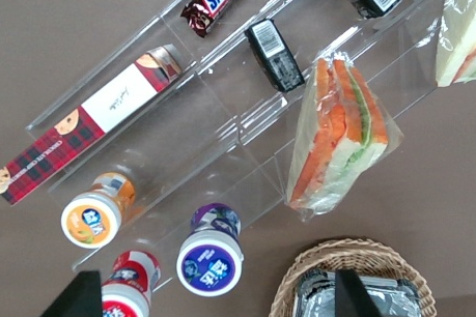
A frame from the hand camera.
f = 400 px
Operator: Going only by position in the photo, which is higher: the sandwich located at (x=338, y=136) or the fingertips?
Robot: The sandwich located at (x=338, y=136) is higher in the photo.
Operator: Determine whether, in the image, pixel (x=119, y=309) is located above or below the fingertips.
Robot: In the image, pixel (x=119, y=309) is below the fingertips.
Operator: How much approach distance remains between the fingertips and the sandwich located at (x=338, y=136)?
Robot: 14.3 cm in the pointing direction.
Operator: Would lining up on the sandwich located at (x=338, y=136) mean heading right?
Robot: Yes
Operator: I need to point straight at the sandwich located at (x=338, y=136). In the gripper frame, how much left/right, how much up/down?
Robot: It's 7.6 cm right and 3.5 cm up.
